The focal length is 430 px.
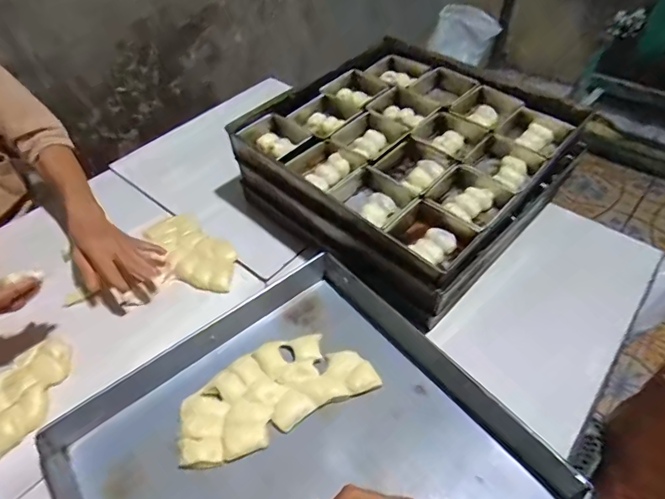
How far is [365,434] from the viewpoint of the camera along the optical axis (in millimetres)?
561

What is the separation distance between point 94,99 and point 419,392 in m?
1.19

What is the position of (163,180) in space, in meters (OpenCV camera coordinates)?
(-0.351, -0.143, 0.903)

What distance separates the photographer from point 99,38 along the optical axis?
46.47 inches

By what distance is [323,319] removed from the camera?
0.67m

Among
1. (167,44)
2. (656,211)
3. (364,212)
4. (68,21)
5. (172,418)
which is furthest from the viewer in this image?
(656,211)

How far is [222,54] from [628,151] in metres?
2.07

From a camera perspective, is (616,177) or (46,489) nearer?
(46,489)

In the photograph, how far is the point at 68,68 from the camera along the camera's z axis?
114.9cm

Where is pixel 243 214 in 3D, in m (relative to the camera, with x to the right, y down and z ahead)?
(-0.174, -0.069, 0.846)

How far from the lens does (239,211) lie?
850mm

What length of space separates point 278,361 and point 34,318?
40.4 centimetres

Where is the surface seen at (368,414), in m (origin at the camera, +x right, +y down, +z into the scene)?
(0.048, 0.221, 0.573)

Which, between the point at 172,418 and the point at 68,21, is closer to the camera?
the point at 172,418

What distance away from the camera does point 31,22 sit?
1045 millimetres

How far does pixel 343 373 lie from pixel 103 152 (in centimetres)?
107.1

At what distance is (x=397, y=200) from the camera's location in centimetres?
71.0

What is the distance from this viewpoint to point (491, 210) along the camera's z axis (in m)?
0.68

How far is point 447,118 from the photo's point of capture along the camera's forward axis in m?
0.79

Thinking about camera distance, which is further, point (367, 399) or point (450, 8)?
point (450, 8)

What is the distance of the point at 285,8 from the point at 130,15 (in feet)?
1.99

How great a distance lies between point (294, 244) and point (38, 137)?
516mm

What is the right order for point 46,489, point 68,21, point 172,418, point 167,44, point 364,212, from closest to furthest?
1. point 46,489
2. point 172,418
3. point 364,212
4. point 68,21
5. point 167,44
